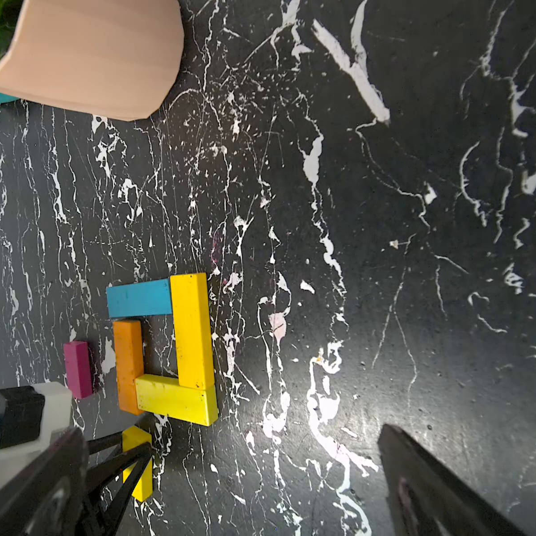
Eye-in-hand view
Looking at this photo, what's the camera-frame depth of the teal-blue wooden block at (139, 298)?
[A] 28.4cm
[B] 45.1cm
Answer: A
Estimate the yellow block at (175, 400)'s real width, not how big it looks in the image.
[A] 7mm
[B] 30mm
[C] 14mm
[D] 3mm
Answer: B
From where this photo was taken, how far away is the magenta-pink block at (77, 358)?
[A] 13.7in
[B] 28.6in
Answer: A
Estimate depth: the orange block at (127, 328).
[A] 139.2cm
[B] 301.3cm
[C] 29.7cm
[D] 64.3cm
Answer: C
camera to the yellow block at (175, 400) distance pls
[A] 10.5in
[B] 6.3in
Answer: A
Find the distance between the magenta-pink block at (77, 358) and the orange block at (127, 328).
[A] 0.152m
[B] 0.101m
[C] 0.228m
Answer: B
